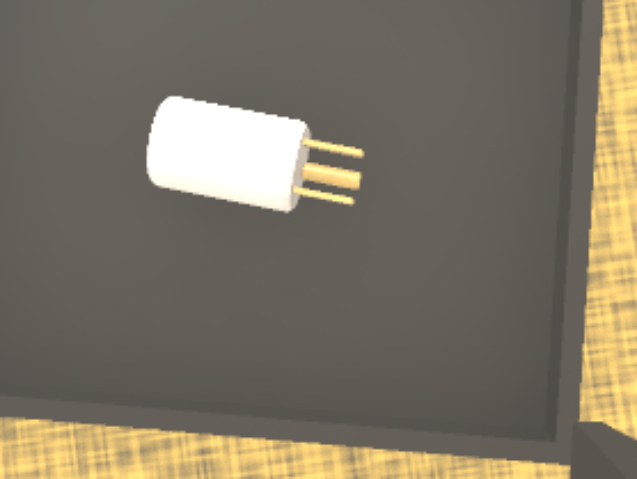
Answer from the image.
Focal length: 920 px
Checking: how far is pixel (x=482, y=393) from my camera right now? 25.4cm
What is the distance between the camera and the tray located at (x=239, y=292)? 26.0cm
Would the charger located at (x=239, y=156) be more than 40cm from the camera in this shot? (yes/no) no
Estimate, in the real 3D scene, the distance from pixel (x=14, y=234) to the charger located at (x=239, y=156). 7.7cm
